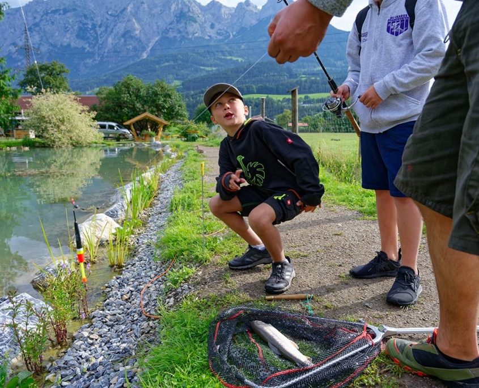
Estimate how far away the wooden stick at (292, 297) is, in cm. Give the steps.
Edge pixels: (265, 298), (313, 296)
True size ≈ 30.2 cm
Apparent size = √((313 - 265)² + (298 - 296)²) = 48 px
Focal length ≈ 360 px
Distance = focal length × true size / apparent size = 360 × 30.2 / 48 = 226.5 cm
